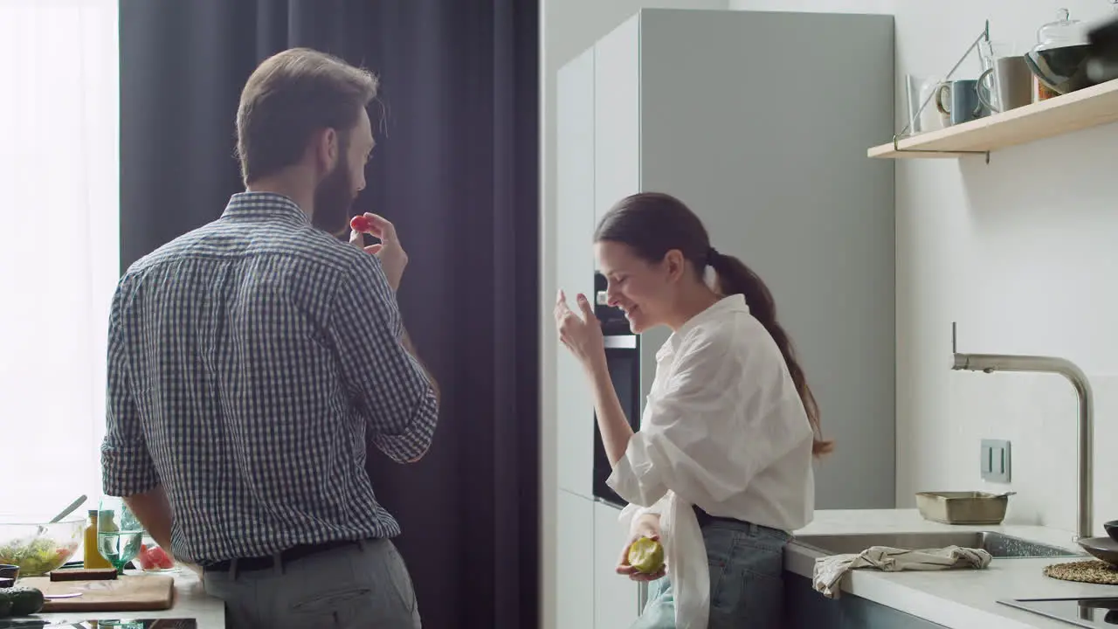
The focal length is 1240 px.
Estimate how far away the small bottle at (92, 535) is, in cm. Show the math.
Opposite edges: (96, 510), (97, 568)
Physical size ≈ 10.3 cm
Apparent size = sqrt((97 - 96)^2 + (568 - 510)^2) = 58 px
Depth = focal length * physical size / apparent size = 1240 * 10.3 / 58 = 220.2 cm
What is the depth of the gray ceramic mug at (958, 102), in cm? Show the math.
Opposite edges: (936, 106), (981, 92)
Physical size ≈ 9.5 cm
Apparent size = sqrt((981 - 936)^2 + (106 - 92)^2) = 47 px
Depth = focal length * physical size / apparent size = 1240 * 9.5 / 47 = 250.6 cm
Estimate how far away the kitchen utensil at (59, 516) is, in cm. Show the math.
Opposite edges: (37, 533), (87, 496)
Physical size ≈ 10.5 cm
Apparent size = sqrt((87 - 37)^2 + (533 - 496)^2) = 62 px
Depth = focal length * physical size / apparent size = 1240 * 10.5 / 62 = 210.0 cm
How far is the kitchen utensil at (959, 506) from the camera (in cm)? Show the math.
Opposite edges: (917, 507), (1007, 507)
Physical size ≈ 17.6 cm
Apparent size = 1007 - 917 = 90 px
Depth = focal length * physical size / apparent size = 1240 * 17.6 / 90 = 242.5 cm
